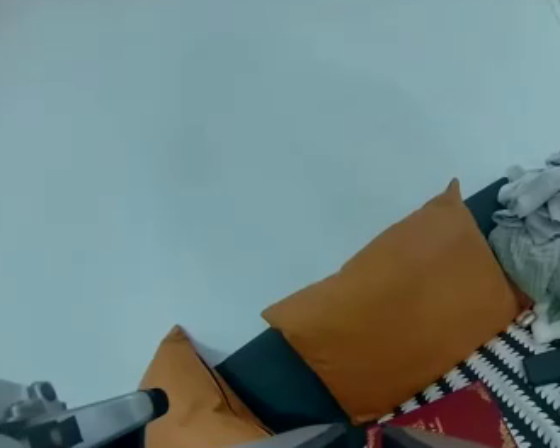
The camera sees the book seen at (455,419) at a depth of 0.286 m.
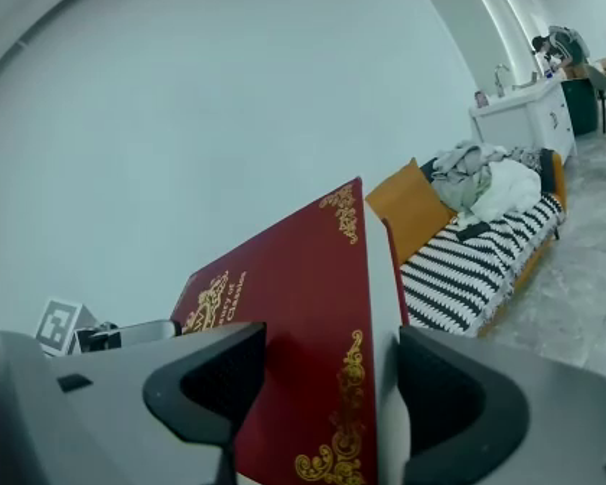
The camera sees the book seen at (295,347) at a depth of 0.113 m.
